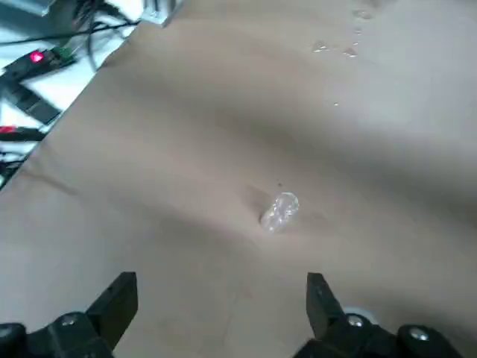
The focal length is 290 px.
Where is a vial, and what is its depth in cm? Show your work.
Position in the image: (285, 205)
Edges: (265, 229), (294, 195)
Apparent span = √((294 − 265)² + (229 − 195)²) = 45 px
Real span ≈ 5.9 cm
Depth = focal length × real span / apparent span = 290 × 5.9 / 45 = 38.0 cm
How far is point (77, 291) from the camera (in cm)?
29.6
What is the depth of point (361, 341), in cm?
8.6
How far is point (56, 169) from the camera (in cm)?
34.7
